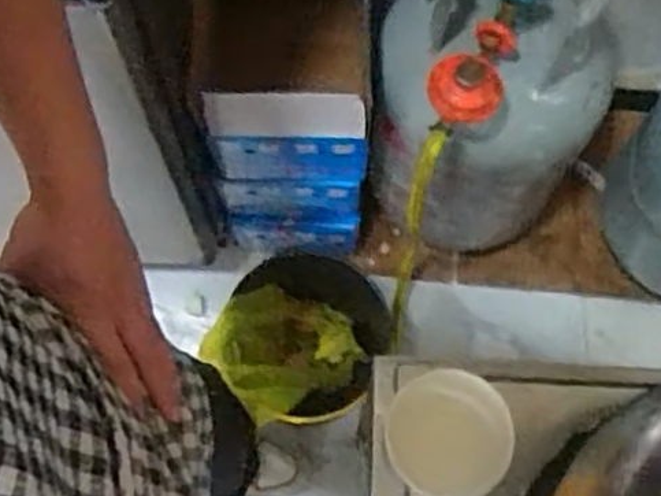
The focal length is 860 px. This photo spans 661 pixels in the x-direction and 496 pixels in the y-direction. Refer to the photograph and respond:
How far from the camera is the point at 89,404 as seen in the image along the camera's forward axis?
45.1cm

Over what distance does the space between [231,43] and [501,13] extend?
425 mm

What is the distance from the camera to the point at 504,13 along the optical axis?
1043 mm

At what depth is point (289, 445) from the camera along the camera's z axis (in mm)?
1442

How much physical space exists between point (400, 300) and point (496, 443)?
28.52 inches

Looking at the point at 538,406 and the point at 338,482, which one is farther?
the point at 338,482

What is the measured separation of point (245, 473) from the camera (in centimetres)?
120.1

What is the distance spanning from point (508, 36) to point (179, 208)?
0.526 meters

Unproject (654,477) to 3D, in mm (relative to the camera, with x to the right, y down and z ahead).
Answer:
(280, 198, 747)

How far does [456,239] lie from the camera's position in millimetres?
1406

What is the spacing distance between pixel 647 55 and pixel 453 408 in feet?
3.126

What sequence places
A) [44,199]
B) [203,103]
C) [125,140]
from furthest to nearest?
[203,103]
[125,140]
[44,199]

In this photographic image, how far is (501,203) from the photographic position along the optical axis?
1285 mm

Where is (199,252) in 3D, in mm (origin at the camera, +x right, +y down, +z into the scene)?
(-209, 7, 1364)

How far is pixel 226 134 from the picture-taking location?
1.129m

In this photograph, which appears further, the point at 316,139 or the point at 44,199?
the point at 316,139

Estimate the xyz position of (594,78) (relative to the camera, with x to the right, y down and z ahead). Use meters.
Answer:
(0.352, -0.225, 1.135)

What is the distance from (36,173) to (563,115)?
80.9cm

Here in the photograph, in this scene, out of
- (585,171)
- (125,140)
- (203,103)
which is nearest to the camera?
(125,140)

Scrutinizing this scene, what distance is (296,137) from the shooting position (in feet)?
3.740

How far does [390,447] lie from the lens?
79.1 cm

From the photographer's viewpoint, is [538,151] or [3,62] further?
[538,151]

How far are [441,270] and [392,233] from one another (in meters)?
0.152
